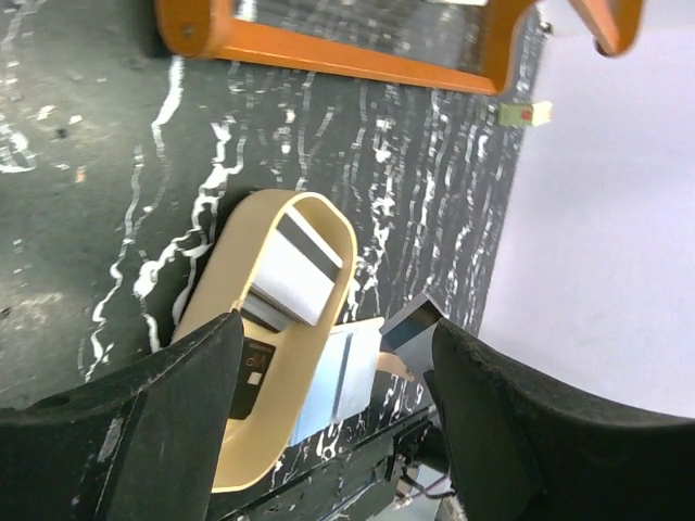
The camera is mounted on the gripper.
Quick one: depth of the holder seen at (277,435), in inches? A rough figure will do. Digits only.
12
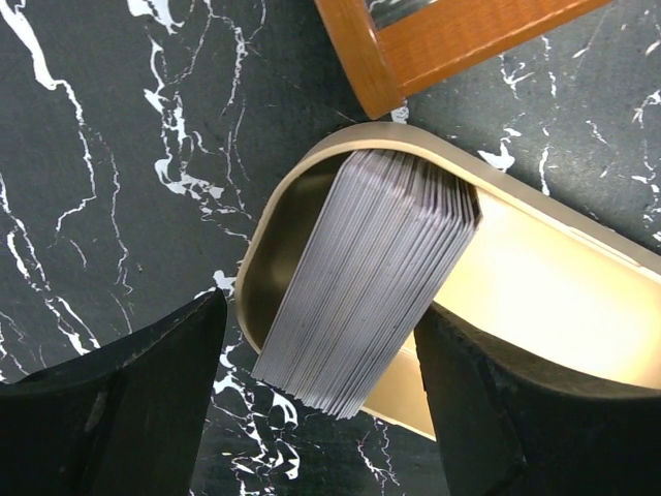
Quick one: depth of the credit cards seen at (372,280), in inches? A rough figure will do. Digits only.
5
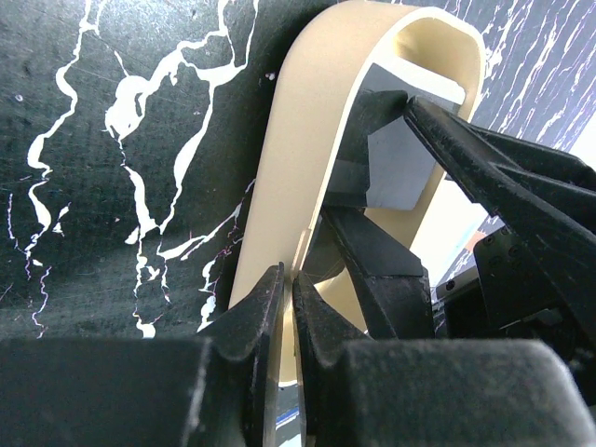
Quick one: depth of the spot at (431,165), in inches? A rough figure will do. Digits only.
7
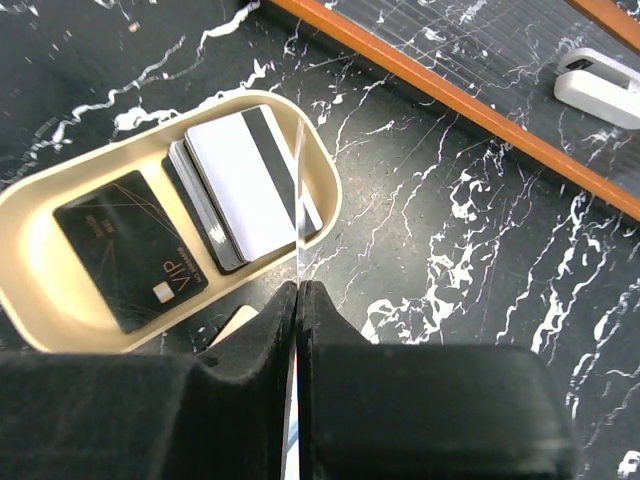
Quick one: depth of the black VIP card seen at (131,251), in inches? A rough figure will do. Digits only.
9
